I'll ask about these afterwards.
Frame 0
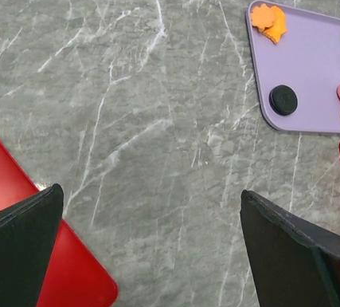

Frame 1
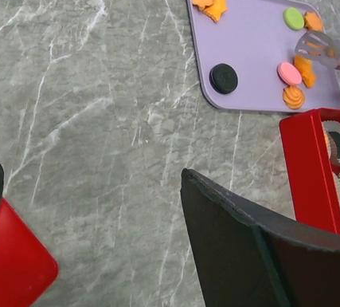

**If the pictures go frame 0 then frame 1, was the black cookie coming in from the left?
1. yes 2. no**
2. no

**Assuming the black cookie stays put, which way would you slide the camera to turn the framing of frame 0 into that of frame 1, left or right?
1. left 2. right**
2. right

